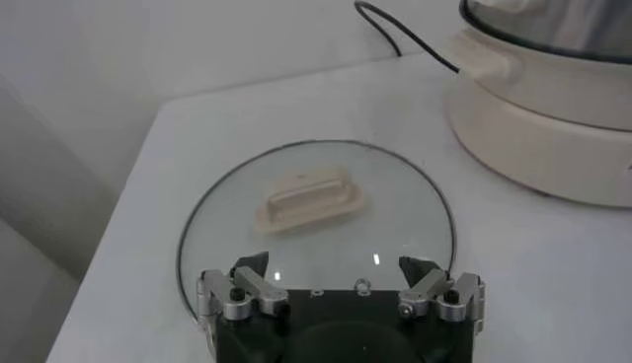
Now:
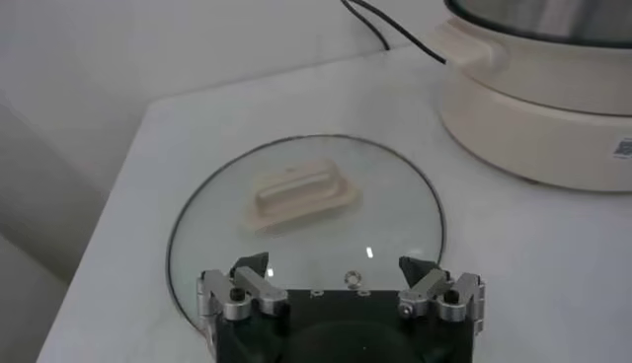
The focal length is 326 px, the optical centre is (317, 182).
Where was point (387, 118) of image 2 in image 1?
[398, 126]
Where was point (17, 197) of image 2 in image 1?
[30, 193]
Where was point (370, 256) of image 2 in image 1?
[377, 263]
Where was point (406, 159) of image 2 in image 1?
[416, 167]
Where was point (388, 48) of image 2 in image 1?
[400, 55]
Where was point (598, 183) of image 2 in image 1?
[611, 198]
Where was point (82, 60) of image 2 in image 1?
[98, 61]
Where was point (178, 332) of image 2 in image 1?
[187, 333]
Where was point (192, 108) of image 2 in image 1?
[204, 110]
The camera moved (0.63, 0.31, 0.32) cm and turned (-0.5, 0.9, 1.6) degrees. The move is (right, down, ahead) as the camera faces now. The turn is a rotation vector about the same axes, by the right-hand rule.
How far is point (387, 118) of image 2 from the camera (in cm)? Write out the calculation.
Match in image 1: (398, 126)
Lens distortion: small
Without the rotation = (398, 126) rotated by (0.5, -0.9, -1.6) degrees = (391, 121)
Disparity in x = 391 - 387 = 4 px, too small to triangulate
Depth by eye ~ 45.2 cm
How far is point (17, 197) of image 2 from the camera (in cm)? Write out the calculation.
Match in image 1: (30, 193)
Lens distortion: small
Without the rotation = (30, 193) rotated by (0.5, -0.9, -1.6) degrees = (21, 198)
Disparity in x = 21 - 17 = 4 px, too small to triangulate
Depth by eye ~ 68.2 cm
